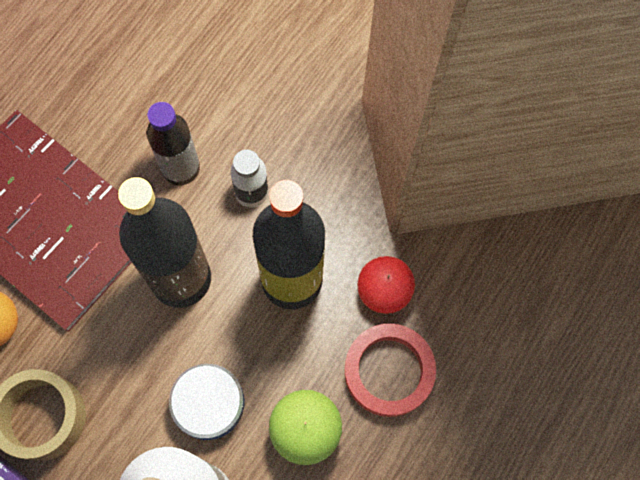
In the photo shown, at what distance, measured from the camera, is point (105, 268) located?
108.2 cm

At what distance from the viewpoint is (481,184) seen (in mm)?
990

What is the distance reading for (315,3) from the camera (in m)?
1.213

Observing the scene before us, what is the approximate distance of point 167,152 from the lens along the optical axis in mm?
1029

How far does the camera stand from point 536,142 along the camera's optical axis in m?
0.895

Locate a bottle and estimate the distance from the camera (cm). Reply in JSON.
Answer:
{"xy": [163, 245], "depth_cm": 88.6}

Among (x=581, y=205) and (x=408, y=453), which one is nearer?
(x=408, y=453)

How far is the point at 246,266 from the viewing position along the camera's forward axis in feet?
3.612

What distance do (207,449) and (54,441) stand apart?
17.2cm

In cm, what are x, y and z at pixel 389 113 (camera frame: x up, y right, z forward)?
(13.8, 7.6, 96.5)

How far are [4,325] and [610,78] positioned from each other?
70.8 centimetres

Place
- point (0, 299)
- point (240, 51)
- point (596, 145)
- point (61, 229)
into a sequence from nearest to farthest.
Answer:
point (596, 145)
point (0, 299)
point (61, 229)
point (240, 51)

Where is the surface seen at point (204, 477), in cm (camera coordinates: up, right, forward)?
(-21.2, -10.3, 79.4)

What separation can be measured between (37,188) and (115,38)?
0.772 feet

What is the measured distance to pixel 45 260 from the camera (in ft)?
3.557

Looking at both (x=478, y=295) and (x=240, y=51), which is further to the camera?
(x=240, y=51)

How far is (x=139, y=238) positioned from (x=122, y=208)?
0.797 ft

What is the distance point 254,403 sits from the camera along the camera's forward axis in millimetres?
1051
